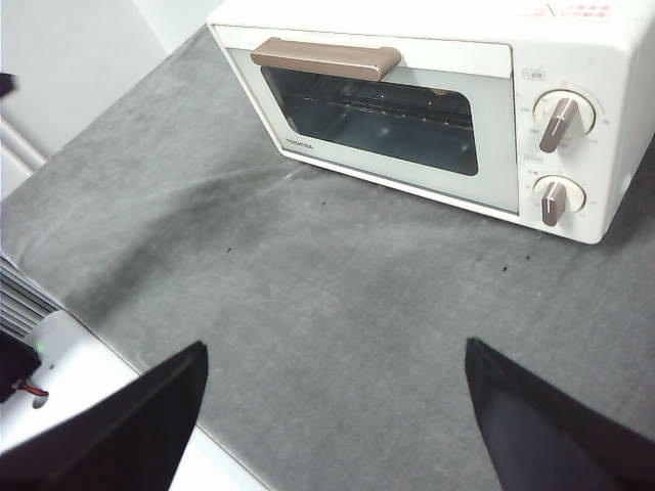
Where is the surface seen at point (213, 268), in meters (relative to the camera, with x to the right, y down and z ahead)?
(-0.138, 0.028, 0.521)

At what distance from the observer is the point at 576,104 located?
27.7 centimetres

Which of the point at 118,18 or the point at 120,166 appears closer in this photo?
the point at 120,166

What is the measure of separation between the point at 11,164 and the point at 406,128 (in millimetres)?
1422

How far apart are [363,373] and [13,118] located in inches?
56.15

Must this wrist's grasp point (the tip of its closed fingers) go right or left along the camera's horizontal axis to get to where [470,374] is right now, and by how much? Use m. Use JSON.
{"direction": "right", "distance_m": 0.033}

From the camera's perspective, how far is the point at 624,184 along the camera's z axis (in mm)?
354

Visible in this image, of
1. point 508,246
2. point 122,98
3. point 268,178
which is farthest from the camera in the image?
point 122,98

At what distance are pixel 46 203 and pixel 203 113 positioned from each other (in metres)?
0.277

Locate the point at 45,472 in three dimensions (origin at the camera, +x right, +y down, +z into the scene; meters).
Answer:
(-0.043, 0.034, 0.068)

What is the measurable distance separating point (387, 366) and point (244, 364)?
0.137 m

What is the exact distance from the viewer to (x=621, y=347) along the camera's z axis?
341 mm

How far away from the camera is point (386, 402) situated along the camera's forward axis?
370mm

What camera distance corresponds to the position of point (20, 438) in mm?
459

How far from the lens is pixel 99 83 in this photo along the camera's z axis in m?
1.470

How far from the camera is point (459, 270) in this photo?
0.421m

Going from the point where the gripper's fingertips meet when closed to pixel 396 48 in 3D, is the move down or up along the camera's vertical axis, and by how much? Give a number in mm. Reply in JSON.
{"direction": "up", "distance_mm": 167}

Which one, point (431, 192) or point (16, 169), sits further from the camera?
point (16, 169)

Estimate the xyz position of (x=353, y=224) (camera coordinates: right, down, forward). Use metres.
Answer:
(0.019, -0.021, 0.495)

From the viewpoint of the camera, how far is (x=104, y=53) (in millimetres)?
1446

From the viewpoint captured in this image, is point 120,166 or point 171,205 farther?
point 120,166

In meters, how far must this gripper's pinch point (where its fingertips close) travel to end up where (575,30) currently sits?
0.237

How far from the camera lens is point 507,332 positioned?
374 millimetres

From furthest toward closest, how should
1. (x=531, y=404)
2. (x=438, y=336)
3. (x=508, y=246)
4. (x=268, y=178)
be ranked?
(x=268, y=178), (x=508, y=246), (x=438, y=336), (x=531, y=404)

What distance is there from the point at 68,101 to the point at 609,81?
156.0 cm

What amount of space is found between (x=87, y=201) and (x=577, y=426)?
0.733m

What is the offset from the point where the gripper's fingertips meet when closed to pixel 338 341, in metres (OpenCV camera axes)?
(0.001, 0.058, 0.293)
